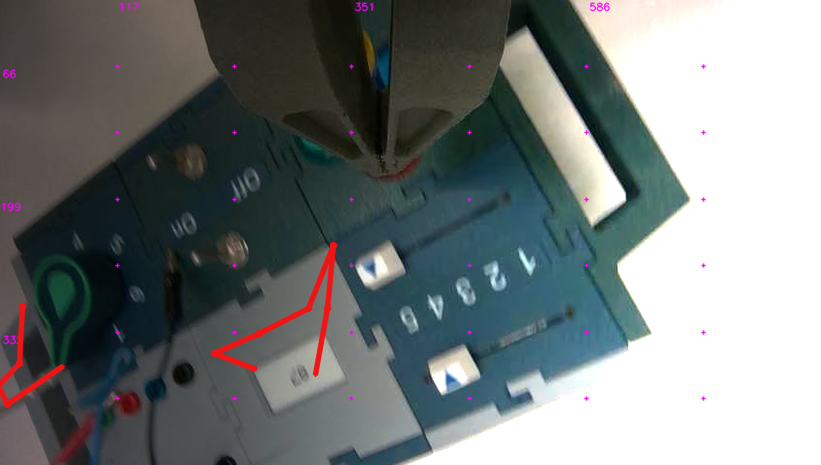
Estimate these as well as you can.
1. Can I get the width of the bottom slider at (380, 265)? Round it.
0.02 metres.
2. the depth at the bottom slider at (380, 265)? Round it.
0.20 metres.
